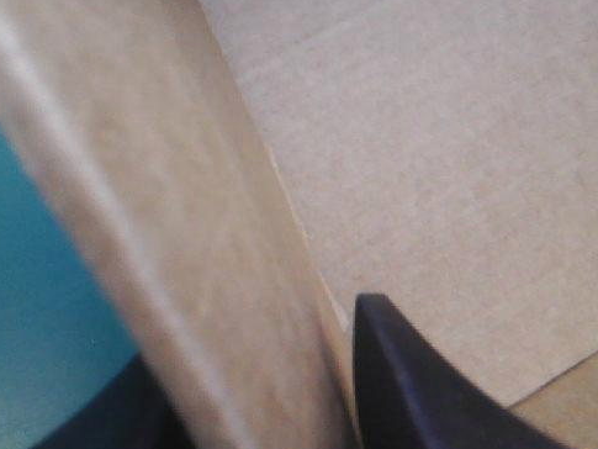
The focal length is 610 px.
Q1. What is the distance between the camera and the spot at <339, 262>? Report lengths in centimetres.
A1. 27.2 cm

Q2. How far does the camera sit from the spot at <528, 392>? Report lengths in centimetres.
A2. 28.1 cm

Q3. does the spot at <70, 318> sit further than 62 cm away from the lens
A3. nope

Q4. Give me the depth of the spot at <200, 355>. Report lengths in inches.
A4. 2.5 in

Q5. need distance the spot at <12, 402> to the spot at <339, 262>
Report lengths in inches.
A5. 6.1 in

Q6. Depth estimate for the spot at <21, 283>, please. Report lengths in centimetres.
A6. 27.0 cm

